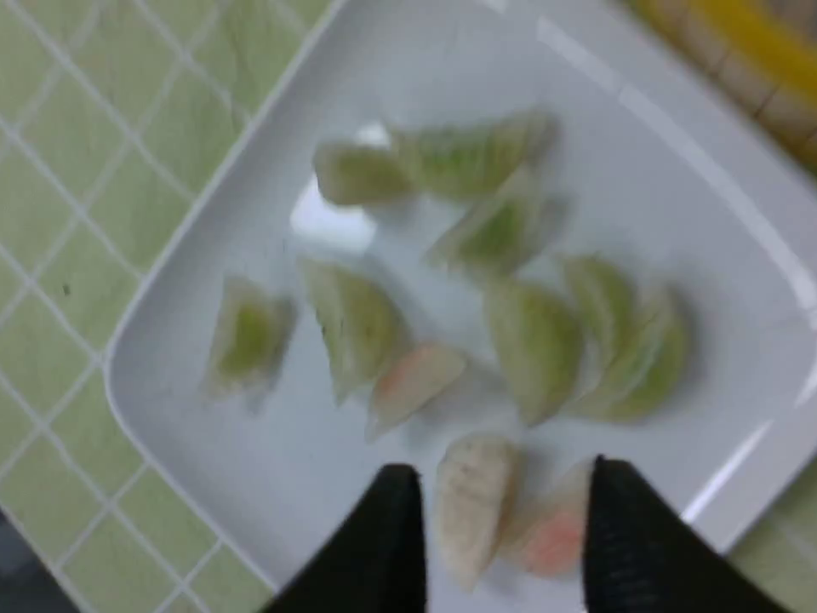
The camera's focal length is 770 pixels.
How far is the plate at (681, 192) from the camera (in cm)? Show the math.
True size ≈ 24.8 cm
Edges: (262, 574), (705, 86)
Size in pixels = √((705 - 262)² + (574 - 86)²) = 659 px
Depth = focal length · true size / size in pixels = 770 · 24.8 / 659 = 29.0 cm
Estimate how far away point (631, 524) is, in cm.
9.3
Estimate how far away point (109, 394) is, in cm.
30.8
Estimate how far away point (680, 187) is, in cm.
27.9
